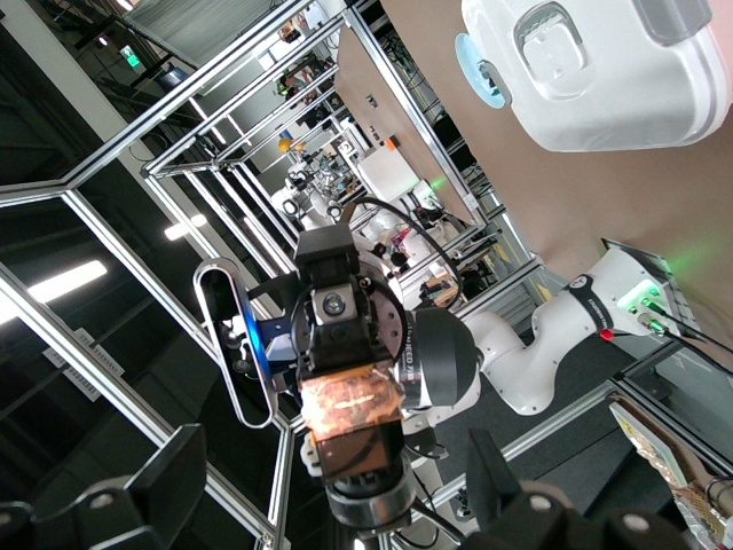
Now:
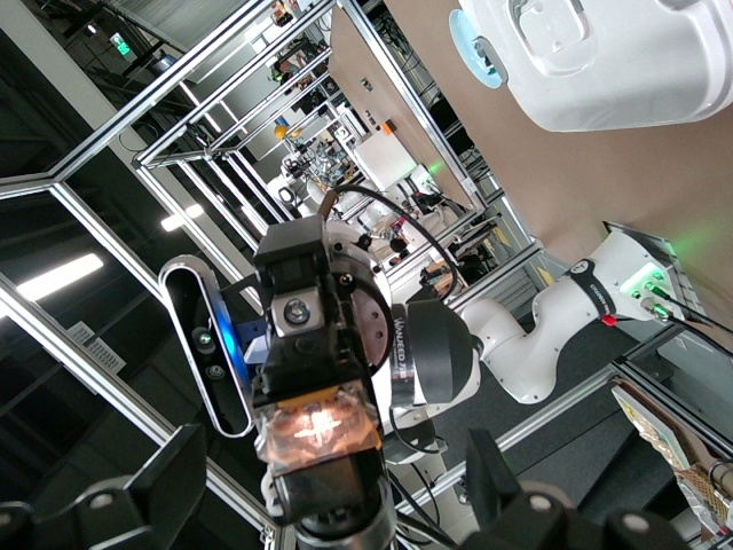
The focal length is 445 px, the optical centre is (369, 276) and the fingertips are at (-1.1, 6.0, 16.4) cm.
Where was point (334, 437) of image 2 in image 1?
[367, 409]
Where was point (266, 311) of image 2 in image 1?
[299, 306]
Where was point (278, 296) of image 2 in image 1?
[317, 290]
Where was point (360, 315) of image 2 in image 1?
[378, 315]
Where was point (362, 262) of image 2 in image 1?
[377, 269]
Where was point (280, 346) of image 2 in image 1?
[318, 333]
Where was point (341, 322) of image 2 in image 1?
[369, 316]
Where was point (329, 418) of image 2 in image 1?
[364, 392]
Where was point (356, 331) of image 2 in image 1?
[376, 326]
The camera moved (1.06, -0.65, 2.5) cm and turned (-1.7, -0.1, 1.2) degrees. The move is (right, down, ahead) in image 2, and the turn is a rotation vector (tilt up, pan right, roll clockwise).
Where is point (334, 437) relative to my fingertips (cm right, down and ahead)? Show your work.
In image 1: (367, 409)
Lens distortion: small
With the camera's turn undone = (367, 409) rotated by (1.7, 0.1, -1.2) degrees = (370, 395)
Parallax in y = 395 - 437 = -42 px
Pixels from centre = 395 - 276 = 119 px
Depth = (focal length * move down - pixels from centre * move ahead) / parallax = (445 * (-0.65) - 119 * 2.5) / (-42) = (-289.25 - 297.5) / (-42) = -586.75 / (-42) = 14.0 cm
Right of the camera = (x - centre x) * depth / focal length = (334 - 369) * 14.0 / 445 = -1.1 cm
Down from the camera = (y - centre y) * depth / focal length = (437 - 276) * 14.0 / 445 = 5.1 cm
Offset = (right, down, depth) - fingertips = (-1.1, 5.1, 14.0) - (-1.1, 6.0, 16.4) = (0.0, -0.9, -2.4) cm
Would the fingertips close on that exact spot? maybe
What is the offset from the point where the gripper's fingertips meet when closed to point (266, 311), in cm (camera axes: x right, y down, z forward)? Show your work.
In image 1: (299, 306)
Lens distortion: small
With the camera's turn undone = (299, 306) rotated by (1.7, 0.1, -1.2) degrees = (300, 294)
Parallax in x = 300 - 266 = 34 px
Pixels from centre = 300 - 369 = -69 px
Depth = (focal length * move right - pixels from centre * move ahead) / parallax = (445 * 1.06 - (-69) * 2.5) / 34 = (471.7 - (-172.5)) / 34 = 644.2 / 34 = 18.9 cm
Right of the camera = (x - centre x) * depth / focal length = (266 - 369) * 18.9 / 445 = -4.4 cm
Down from the camera = (y - centre y) * depth / focal length = (311 - 276) * 18.9 / 445 = 1.5 cm
Offset = (right, down, depth) - fingertips = (-4.4, 1.5, 18.9) - (-1.1, 6.0, 16.4) = (-3.3, -4.5, 2.5) cm
Would the fingertips close on that exact spot? no
